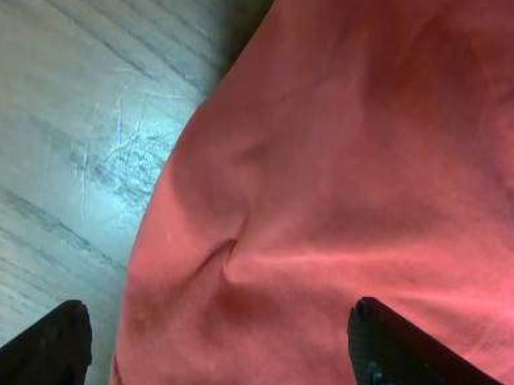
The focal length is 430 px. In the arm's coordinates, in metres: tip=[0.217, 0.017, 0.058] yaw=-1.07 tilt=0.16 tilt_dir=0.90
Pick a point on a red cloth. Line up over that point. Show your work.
Red cloth: pixel (402, 168)
Where the gripper would land: (228, 204)
Error right in the picture ≈ 0.061 m
Error up in the picture ≈ 0.016 m
Picture right, in the arm's axes = (cos(yaw), sin(yaw)) = (cos(-1.07), sin(-1.07)) = (0.480, -0.877)
Picture up, in the arm's axes = (-sin(yaw), cos(yaw)) = (0.877, 0.480)
Move = error right × picture right + error up × picture up = 0.061 × (0.480, -0.877) + 0.016 × (0.877, 0.480) = (0.043, -0.046) m
New position = tip + move = (0.217, 0.017) + (0.043, -0.046) = (0.260, -0.029) m
Length of the move = √(0.043² + (-0.046)²) = 0.063 m
Already lined up (within 0.02 m)? 0.063 ≥ 0.02, so no
